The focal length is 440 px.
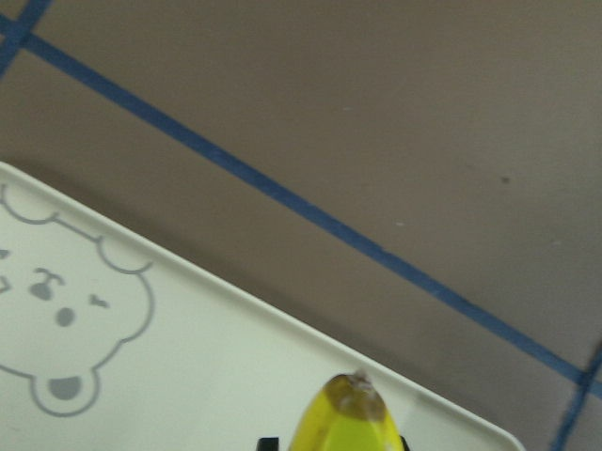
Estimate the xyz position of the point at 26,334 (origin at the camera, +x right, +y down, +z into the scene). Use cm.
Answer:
(-14.6, 5.7, 23.2)

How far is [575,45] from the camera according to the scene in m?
0.30

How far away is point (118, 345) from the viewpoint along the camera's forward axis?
0.24m

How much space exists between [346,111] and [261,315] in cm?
13.3

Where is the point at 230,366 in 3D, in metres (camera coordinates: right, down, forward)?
(-0.041, 0.080, 0.252)

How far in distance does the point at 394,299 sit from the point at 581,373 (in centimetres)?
14.4

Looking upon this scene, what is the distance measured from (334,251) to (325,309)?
36 millimetres

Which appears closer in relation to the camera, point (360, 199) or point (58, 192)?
point (58, 192)

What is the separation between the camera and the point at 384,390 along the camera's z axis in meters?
0.27

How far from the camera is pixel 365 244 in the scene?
26.9 cm

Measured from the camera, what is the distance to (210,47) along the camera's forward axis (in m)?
0.25

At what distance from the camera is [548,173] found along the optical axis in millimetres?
292

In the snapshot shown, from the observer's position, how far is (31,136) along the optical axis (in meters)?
0.24

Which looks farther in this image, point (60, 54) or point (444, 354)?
point (444, 354)

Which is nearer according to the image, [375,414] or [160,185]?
[375,414]

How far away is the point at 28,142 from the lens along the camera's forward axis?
9.30 inches

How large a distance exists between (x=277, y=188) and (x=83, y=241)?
0.11 meters

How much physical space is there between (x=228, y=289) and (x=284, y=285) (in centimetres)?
3.4

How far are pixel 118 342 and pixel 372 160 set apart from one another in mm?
181

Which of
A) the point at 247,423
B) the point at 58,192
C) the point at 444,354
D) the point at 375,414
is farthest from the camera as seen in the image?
the point at 444,354

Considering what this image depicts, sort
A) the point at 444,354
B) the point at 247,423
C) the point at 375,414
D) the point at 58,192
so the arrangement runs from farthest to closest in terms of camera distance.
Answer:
the point at 444,354 > the point at 247,423 > the point at 58,192 > the point at 375,414

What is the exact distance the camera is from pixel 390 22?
27.4 cm

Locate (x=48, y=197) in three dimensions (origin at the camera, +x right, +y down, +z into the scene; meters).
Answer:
(-0.135, -0.016, 0.233)
